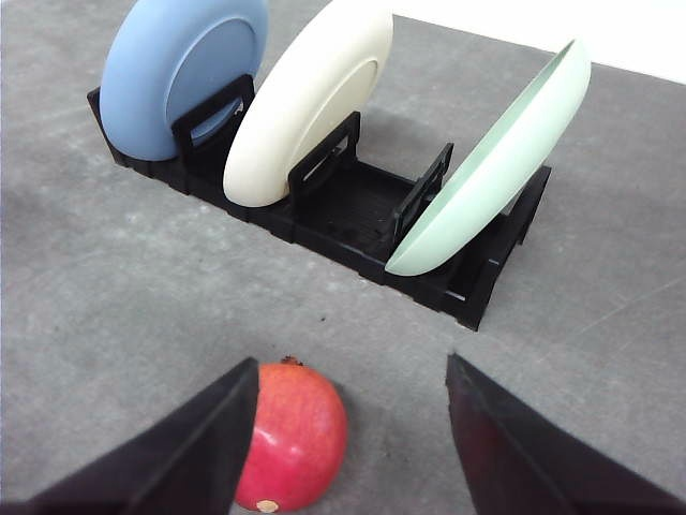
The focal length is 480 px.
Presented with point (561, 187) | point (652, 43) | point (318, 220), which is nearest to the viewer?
point (318, 220)

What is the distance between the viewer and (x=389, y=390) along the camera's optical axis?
33.9 centimetres

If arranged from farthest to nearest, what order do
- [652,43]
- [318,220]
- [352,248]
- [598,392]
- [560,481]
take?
[652,43], [318,220], [352,248], [598,392], [560,481]

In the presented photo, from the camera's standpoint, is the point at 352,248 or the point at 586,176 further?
the point at 586,176

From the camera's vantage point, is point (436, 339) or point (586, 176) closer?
point (436, 339)

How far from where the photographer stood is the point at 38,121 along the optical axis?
546 millimetres

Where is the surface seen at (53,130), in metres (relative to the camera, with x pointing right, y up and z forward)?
(-0.329, 0.138, 0.535)

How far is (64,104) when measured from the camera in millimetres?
568

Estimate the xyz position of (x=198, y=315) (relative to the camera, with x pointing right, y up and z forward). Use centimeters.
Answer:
(-11.9, -4.6, 37.7)

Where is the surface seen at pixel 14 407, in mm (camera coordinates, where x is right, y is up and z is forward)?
(-228, -102, 327)

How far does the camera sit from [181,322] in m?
0.373

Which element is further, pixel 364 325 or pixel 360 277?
pixel 360 277

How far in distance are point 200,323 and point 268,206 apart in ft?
0.384

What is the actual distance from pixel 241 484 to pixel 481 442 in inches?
7.49

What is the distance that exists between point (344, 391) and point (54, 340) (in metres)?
0.219

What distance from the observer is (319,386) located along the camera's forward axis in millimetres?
273

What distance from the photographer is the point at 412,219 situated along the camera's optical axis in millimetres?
380

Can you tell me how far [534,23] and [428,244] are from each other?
519mm

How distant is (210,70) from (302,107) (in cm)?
14.8

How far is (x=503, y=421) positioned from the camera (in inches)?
3.56

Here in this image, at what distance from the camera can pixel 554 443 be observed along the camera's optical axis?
8.3 cm

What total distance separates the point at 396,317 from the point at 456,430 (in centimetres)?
26.5

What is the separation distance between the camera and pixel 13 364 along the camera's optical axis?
1.143 feet
